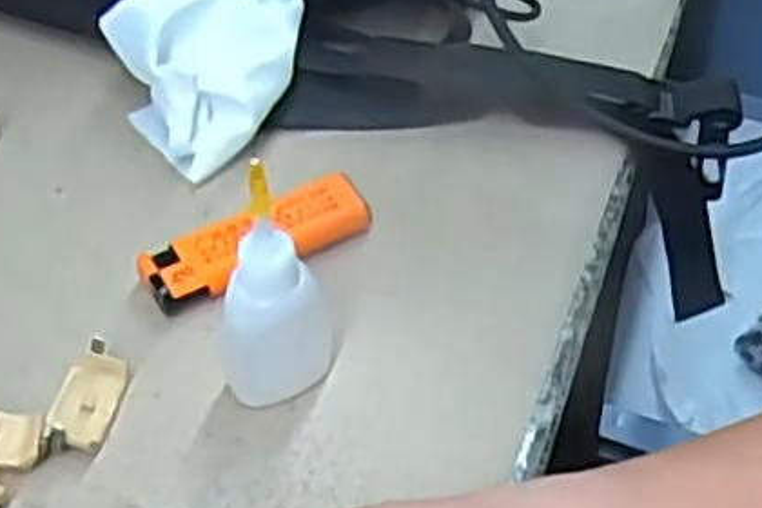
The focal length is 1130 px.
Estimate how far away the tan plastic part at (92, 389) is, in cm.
35.5
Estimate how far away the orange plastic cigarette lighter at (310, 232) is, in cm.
39.4
